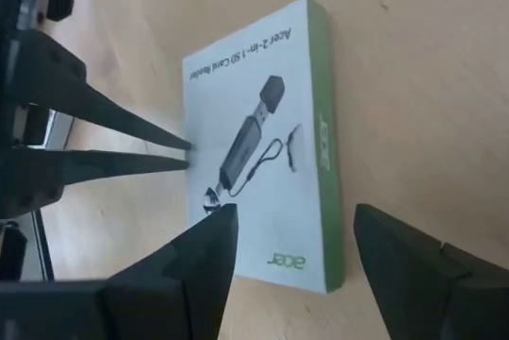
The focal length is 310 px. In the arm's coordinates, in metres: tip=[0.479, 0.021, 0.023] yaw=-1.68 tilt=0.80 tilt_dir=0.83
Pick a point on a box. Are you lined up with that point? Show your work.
Box: at (258, 81)
Where the gripper would land, going straight down: (319, 220)
Offset right in the picture: about -0.028 m
Offset up in the picture: about 0.060 m
Picture right, in the arm's axes = (cos(yaw), sin(yaw)) = (cos(-1.68), sin(-1.68)) = (-0.109, -0.994)
Picture up, in the arm's axes = (-sin(yaw), cos(yaw)) = (0.994, -0.109)
Move = offset right * picture right + offset up * picture up = -0.028 * (-0.109, -0.994) + 0.060 * (0.994, -0.109) = (0.063, 0.021) m
New position = tip + move = (0.479, 0.021) + (0.063, 0.021) = (0.542, 0.042) m
Length of the move = sqrt(0.063^2 + 0.021^2) = 0.066 m
Lined up (within 0.02 m)? 0.066 >= 0.02, so no
